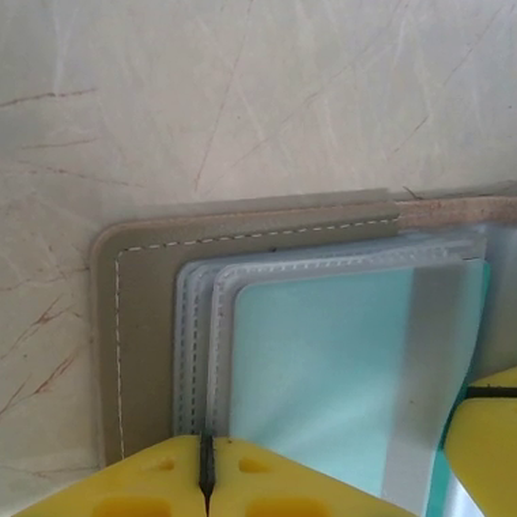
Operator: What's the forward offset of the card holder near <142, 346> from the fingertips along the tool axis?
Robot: 0.6 cm
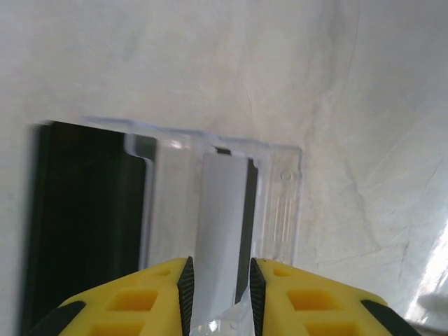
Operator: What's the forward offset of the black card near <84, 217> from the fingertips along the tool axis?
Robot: 2.2 cm
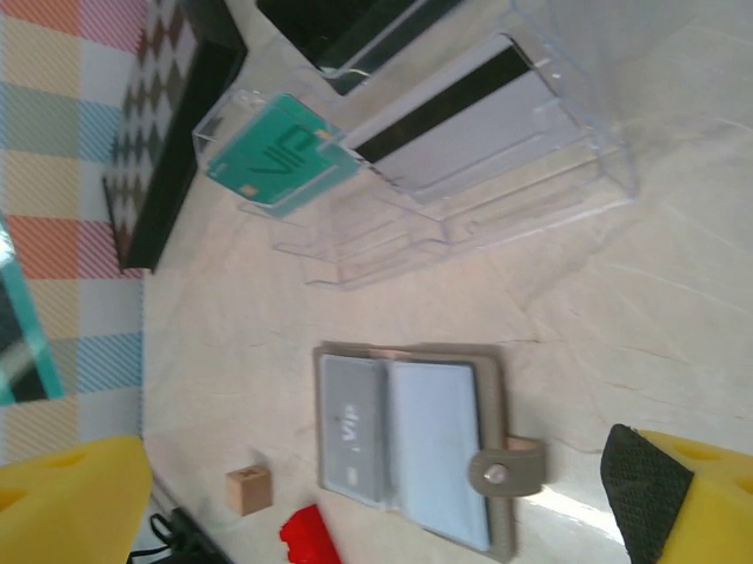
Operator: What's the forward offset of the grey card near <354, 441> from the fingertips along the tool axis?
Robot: 15.8 cm
